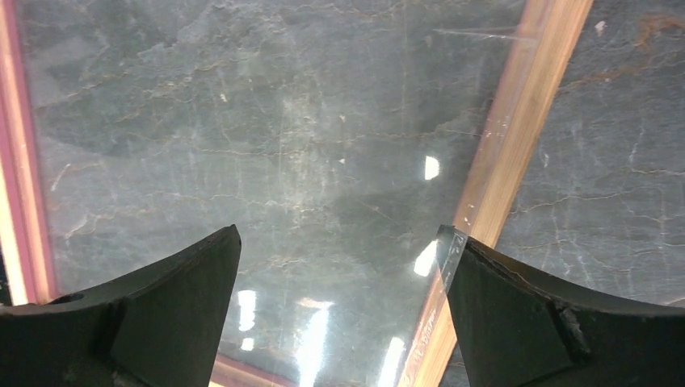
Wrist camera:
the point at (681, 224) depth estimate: 16.8 centimeters.
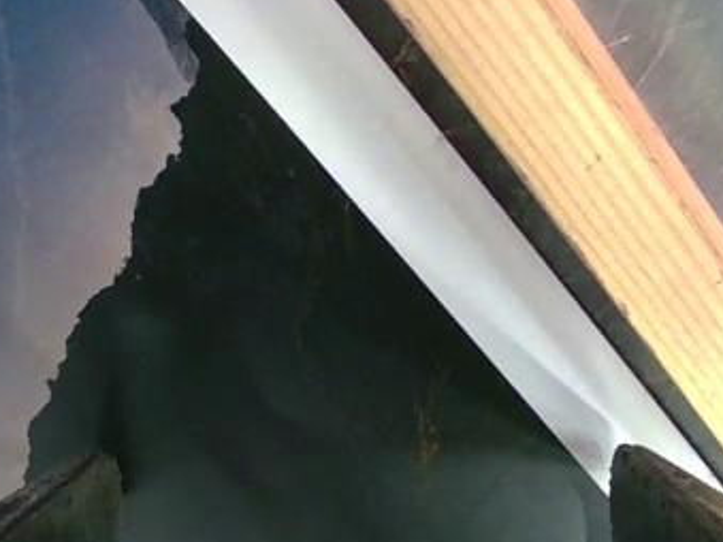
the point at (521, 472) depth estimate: 15.6 centimeters.
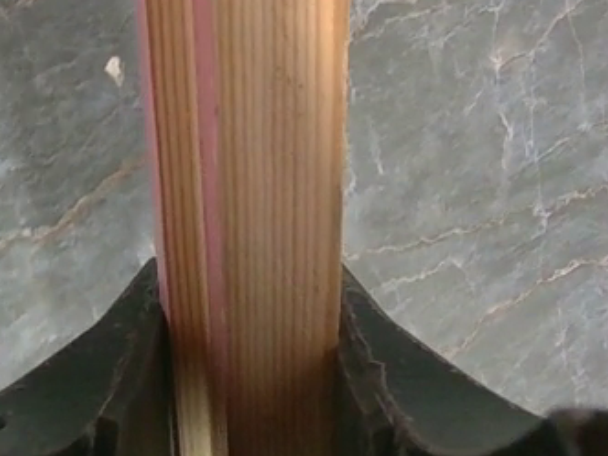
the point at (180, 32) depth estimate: 8.6 centimeters.
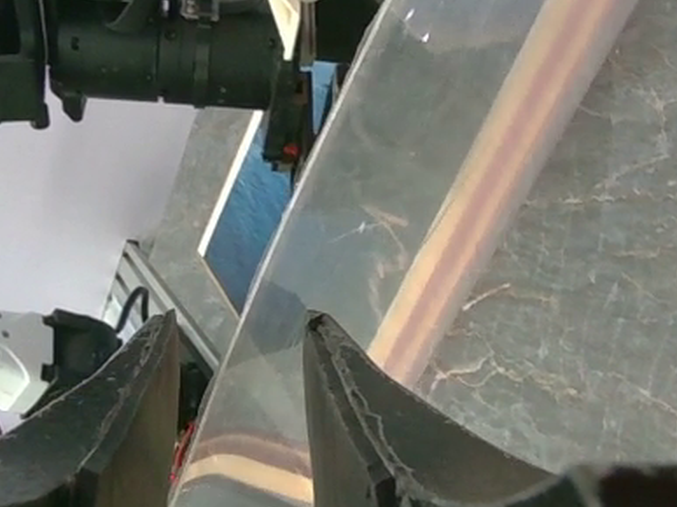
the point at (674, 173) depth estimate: 33.2 centimeters.
